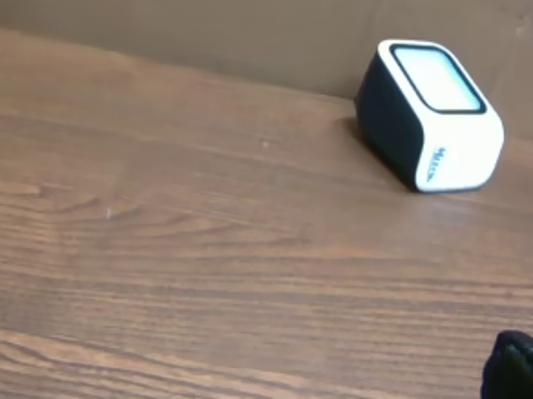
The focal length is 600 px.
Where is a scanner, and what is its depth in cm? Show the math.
Position in the image: (431, 115)
Endpoints: (373, 59), (485, 181)
Apparent size = sqrt((485 - 373)^2 + (181 - 59)^2) = 166 px
Real size ≈ 14.2 cm
Distance from the camera = focal length * real size / apparent size = 600 * 14.2 / 166 = 51.3 cm
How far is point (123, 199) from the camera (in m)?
0.406
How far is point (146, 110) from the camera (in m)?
0.524
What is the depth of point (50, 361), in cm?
28.5
